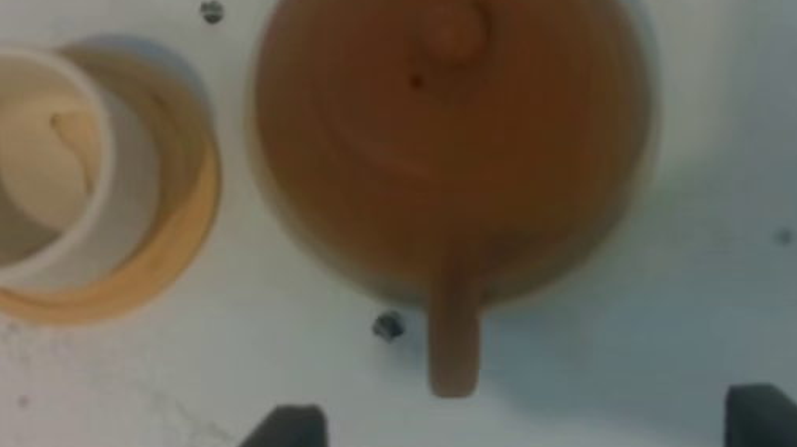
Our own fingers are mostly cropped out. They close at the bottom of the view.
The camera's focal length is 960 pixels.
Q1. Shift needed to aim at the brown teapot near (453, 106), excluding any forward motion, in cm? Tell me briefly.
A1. Just 0.6 cm left and 1.6 cm up.

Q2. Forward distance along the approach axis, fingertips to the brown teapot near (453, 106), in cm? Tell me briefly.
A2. 8.6 cm.

